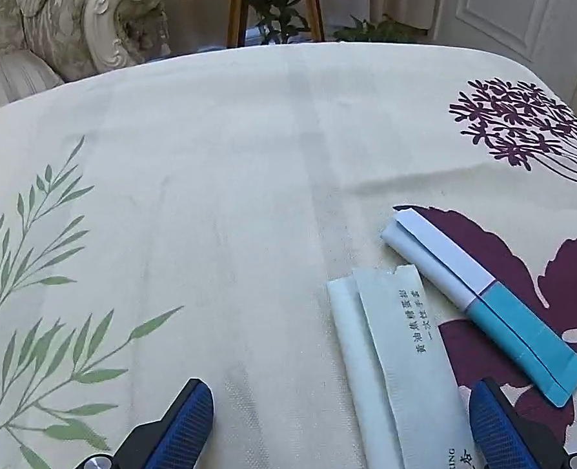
Operator: Is distance camera to the pale green packet at (x=406, y=415) smaller than 8 inches?
Robot: Yes.
Operator: Give the depth of the flowery desk at (x=213, y=176) relative to the camera.
Robot: 7.3 inches.
Operator: What's the z-distance of the spot at (x=366, y=420) from the camera?
Robot: 4.2 inches.
Operator: distance the spot at (x=337, y=37) and the pale green packet at (x=406, y=415)
Robot: 51.8 inches.
Operator: farther from camera: the spot at (x=205, y=141) or the spot at (x=337, y=37)?
Robot: The spot at (x=337, y=37).
Operator: How far is the spot at (x=108, y=102) from me, looking through this camera?
Robot: 9.9 inches.
